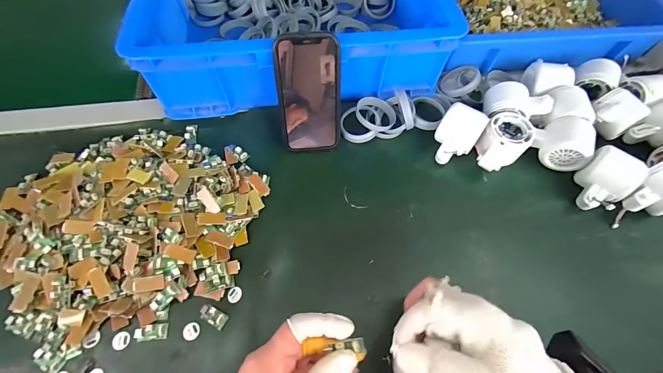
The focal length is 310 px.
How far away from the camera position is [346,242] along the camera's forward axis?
0.397m

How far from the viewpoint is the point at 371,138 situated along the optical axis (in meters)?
0.450

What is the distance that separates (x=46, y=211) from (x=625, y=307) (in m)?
0.686

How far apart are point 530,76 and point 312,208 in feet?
1.273

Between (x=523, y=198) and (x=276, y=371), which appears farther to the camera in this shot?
(x=523, y=198)

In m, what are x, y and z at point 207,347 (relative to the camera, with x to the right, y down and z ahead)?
(-0.129, 0.166, 0.324)

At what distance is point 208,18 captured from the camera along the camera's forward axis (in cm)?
58.9

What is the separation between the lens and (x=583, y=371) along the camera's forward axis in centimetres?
25.3

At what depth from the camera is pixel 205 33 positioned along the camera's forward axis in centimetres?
59.4

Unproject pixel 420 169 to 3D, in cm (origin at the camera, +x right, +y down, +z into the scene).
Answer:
(12.3, -2.4, 43.3)

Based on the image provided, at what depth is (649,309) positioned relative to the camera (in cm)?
35.4

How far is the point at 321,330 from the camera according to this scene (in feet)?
0.820

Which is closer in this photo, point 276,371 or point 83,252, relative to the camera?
point 276,371

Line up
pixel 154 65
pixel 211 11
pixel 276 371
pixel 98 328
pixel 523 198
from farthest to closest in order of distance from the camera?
pixel 211 11
pixel 523 198
pixel 154 65
pixel 98 328
pixel 276 371

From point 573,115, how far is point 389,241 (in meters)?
0.300

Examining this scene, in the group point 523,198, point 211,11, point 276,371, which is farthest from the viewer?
point 211,11

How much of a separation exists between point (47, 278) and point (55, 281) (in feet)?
0.054

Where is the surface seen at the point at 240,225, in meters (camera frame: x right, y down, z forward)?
(-0.111, 0.047, 0.379)

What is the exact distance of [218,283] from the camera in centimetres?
34.9

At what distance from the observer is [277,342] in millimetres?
235

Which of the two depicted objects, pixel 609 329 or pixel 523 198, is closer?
pixel 609 329

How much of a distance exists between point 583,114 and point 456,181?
7.49 inches

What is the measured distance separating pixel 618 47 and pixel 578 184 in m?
0.270
